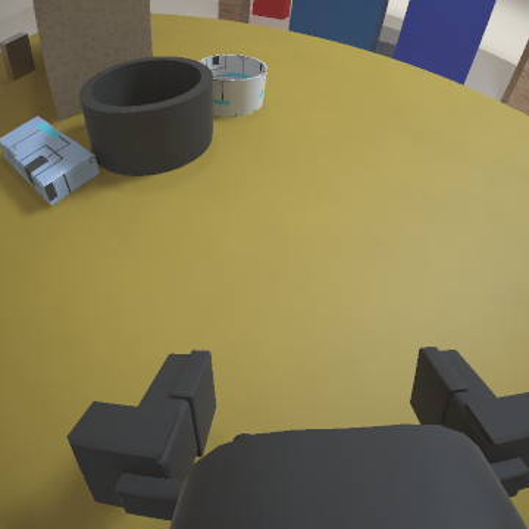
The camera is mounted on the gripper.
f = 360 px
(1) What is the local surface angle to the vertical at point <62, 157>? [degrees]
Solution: 90
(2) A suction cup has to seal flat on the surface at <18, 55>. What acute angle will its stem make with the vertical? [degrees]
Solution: 90
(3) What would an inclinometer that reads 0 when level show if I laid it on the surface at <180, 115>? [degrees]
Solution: 90
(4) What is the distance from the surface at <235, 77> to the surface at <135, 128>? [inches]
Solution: 5.8
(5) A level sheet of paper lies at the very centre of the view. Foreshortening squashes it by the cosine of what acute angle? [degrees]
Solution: 37
